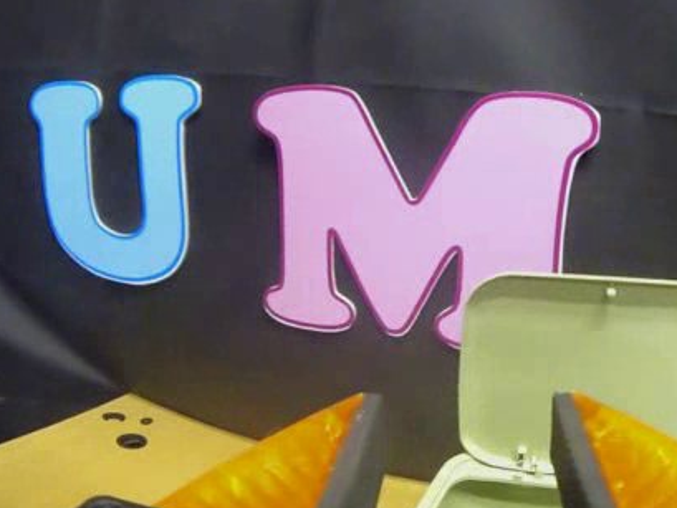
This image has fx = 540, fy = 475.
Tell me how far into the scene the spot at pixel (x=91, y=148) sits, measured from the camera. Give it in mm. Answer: 640
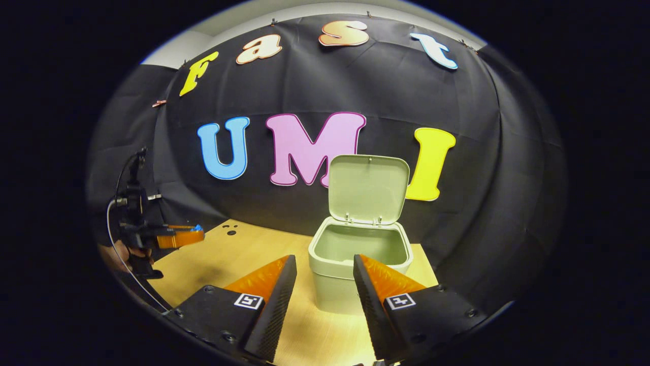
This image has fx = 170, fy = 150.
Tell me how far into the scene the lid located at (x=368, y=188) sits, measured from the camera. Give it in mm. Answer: 376
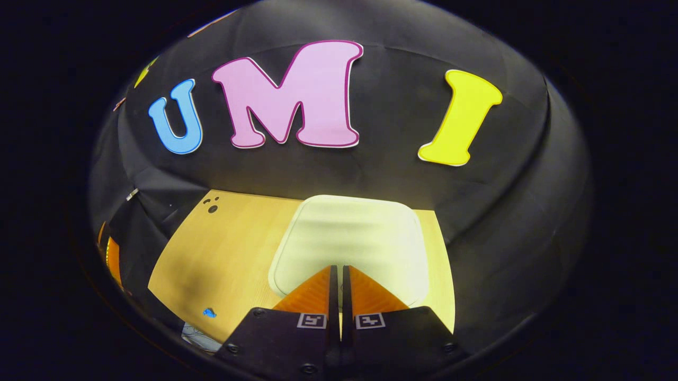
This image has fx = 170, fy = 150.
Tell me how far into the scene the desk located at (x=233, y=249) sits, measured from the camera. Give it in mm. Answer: 477
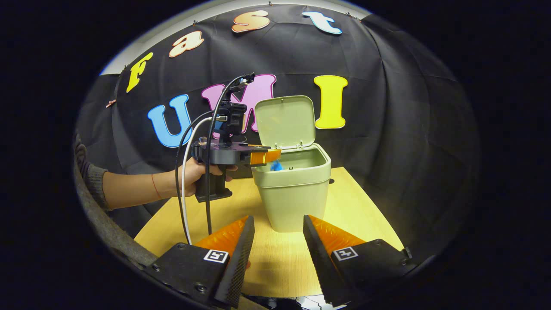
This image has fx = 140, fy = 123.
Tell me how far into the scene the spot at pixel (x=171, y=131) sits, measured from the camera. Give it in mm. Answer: 580
